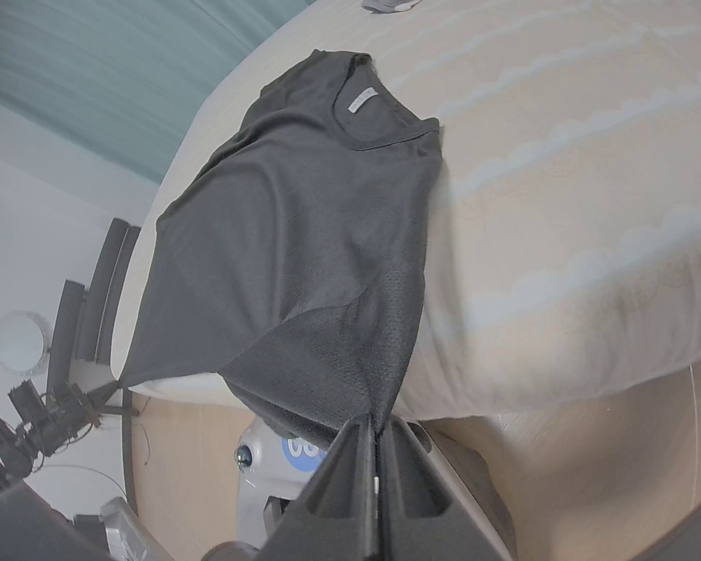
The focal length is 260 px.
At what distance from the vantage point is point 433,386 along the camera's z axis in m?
0.127

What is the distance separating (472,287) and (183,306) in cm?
32.3

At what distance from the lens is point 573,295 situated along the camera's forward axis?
3.64 inches

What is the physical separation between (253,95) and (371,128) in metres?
0.470

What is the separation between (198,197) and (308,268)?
35.5 cm

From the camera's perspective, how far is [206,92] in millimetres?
1400

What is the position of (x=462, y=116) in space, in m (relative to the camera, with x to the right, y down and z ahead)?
(0.079, -0.118, 0.156)

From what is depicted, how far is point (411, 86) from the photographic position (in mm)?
197

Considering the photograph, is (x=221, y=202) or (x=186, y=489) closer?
(x=221, y=202)

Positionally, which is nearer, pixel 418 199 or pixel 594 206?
pixel 594 206

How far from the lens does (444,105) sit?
169 millimetres

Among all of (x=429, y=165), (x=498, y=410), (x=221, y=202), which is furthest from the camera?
(x=221, y=202)

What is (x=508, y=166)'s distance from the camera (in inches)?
4.99

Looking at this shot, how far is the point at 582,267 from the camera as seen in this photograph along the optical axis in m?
0.092

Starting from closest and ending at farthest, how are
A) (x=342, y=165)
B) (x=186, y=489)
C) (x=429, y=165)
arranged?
(x=429, y=165), (x=342, y=165), (x=186, y=489)

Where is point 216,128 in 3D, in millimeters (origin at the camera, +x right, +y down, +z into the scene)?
(-358, -398, 582)

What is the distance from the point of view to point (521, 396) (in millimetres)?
109

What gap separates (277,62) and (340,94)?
1.478ft

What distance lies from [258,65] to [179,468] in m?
1.797

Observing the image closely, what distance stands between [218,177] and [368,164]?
0.304 metres

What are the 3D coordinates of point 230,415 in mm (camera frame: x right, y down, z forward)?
(-470, 513, 874)

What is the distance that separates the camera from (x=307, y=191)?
21.2cm

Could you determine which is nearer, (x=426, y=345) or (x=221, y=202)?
(x=426, y=345)
